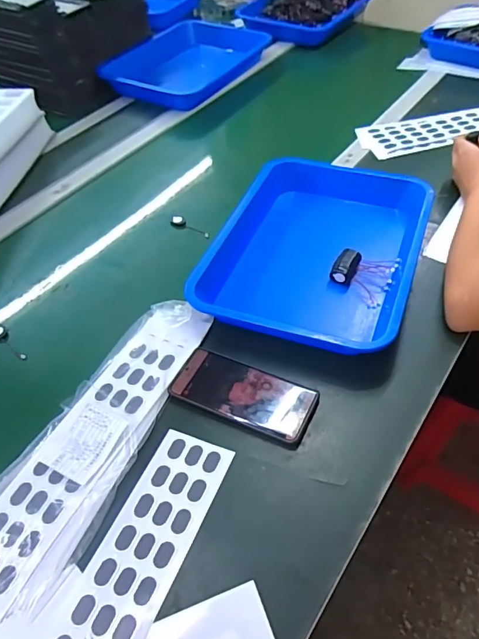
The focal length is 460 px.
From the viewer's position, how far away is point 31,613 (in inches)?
14.84

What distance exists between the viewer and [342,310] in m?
0.61

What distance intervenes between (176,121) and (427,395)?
753 millimetres

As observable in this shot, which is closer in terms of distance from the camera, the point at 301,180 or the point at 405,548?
the point at 301,180

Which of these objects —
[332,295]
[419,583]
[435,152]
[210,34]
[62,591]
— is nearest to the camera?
[62,591]

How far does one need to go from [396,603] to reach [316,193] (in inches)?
34.52

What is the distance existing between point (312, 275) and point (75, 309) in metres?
0.33

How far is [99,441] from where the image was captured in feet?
1.55

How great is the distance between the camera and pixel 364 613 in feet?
3.09

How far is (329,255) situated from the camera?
68.1 centimetres

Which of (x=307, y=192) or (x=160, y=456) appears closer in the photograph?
(x=160, y=456)

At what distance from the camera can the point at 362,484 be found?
17.41 inches

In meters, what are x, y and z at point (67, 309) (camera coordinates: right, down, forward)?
(-0.236, -0.011, 0.645)

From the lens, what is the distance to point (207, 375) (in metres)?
0.54

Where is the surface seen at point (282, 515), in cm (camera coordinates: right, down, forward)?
(4.2, 19.0, 42.5)

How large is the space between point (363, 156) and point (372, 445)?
57.7 cm

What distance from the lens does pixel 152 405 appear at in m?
0.51

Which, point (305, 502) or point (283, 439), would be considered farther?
point (283, 439)

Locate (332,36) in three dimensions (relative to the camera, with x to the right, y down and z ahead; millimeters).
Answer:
(228, -682, 1217)

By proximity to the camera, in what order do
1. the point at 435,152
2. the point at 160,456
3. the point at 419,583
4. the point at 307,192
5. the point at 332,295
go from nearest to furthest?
the point at 160,456, the point at 332,295, the point at 307,192, the point at 435,152, the point at 419,583

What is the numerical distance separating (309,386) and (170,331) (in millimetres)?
189

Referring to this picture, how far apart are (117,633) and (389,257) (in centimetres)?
55.4

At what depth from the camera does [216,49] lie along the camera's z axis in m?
1.18
